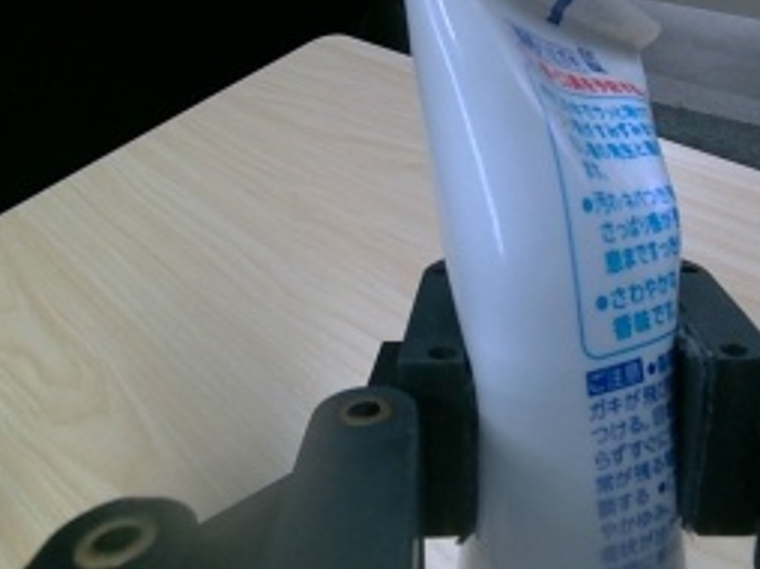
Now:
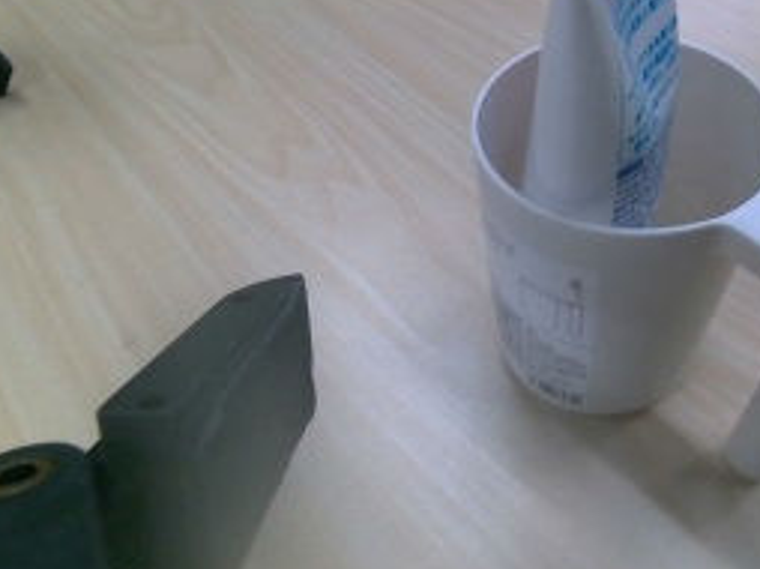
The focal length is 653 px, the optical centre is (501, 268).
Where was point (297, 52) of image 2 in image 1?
[225, 412]
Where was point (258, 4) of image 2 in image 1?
[181, 348]
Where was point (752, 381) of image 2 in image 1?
out of view
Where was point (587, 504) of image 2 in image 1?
out of view
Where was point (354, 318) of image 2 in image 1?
out of view
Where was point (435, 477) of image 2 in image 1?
out of view
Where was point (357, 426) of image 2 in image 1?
out of view
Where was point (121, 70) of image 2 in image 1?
[34, 465]
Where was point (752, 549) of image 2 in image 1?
out of view
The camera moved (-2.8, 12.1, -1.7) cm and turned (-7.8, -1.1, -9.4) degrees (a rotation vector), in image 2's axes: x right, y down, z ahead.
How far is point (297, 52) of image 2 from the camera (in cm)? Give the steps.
Match in image 1: (225, 412)
Lens distortion: small
Without the rotation = (225, 412) rotated by (7.8, 1.1, 9.4) degrees = (232, 276)
Parallax in y = 276 − 52 = 224 px
Pixels from centre = 276 − 268 = 8 px
Depth = (focal length × move down − pixels from centre × move ahead) / parallax = (653 × 12.1 − 8 × (-1.7)) / 224 = (7901.3 − (-13.6)) / 224 = 7914.9 / 224 = 35.3 cm
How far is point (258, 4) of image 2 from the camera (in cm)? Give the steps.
Match in image 1: (181, 348)
Lens distortion: small
Without the rotation = (181, 348) rotated by (7.8, 1.1, 9.4) degrees = (196, 207)
Parallax in y = 207 − 4 = 203 px
Pixels from centre = 207 − 268 = -61 px
Depth = (focal length × move down − pixels from centre × move ahead) / parallax = (653 × 12.1 − (-61) × (-1.7)) / 203 = (7901.3 − 103.7) / 203 = 7797.6 / 203 = 38.4 cm
